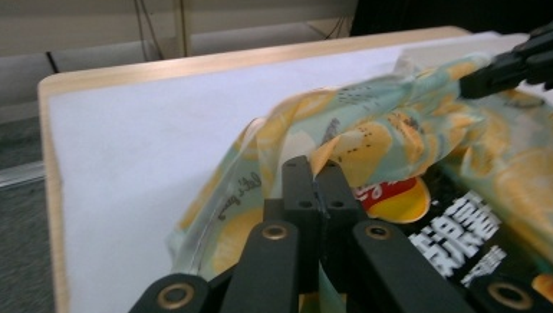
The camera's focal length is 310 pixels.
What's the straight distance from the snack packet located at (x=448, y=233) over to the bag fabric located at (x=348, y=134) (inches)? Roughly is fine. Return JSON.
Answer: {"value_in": 3}
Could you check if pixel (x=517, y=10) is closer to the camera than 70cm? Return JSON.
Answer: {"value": false}
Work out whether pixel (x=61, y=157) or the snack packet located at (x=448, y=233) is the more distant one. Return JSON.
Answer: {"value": "pixel (x=61, y=157)"}
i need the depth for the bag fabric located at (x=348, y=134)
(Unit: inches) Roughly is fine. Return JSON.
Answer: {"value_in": 5}
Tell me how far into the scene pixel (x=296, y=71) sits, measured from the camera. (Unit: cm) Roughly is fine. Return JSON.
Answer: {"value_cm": 41}
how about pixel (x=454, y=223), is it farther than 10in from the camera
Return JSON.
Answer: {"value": false}
